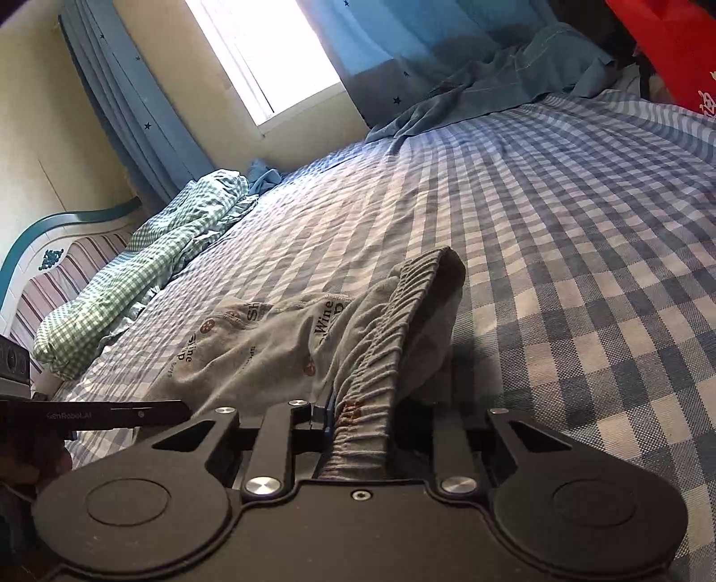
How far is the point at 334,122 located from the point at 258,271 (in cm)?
106.8

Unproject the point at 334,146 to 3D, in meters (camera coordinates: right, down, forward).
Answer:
(-0.124, -0.709, 1.344)

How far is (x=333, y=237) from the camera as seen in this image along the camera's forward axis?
473 mm

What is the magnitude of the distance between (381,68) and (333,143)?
0.400 metres

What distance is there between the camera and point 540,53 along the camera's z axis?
2.346 feet

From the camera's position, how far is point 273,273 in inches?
18.22

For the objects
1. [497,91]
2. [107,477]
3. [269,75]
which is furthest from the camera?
[269,75]

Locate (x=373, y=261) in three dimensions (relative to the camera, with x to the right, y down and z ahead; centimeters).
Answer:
(1.2, -5.0, 35.3)

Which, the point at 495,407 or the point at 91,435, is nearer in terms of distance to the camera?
the point at 495,407

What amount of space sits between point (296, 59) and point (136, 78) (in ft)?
2.832

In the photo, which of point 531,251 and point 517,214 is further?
point 517,214

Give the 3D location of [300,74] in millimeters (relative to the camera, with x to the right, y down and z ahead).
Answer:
(-280, -1047, 1220)

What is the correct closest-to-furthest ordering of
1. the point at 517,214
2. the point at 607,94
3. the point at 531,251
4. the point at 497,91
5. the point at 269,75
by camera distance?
the point at 531,251, the point at 517,214, the point at 607,94, the point at 497,91, the point at 269,75

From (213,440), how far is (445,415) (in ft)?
0.203

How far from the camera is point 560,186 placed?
0.301m

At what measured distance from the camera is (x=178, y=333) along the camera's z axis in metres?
0.474

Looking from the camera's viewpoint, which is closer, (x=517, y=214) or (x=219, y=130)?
(x=517, y=214)

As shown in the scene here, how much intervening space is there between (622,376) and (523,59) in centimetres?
116.6

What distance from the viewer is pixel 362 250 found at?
1.227ft

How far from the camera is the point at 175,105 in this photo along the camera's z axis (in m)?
1.288

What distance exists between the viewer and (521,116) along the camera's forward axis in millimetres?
618

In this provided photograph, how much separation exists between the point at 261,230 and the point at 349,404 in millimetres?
725

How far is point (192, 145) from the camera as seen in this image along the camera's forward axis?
4.553ft
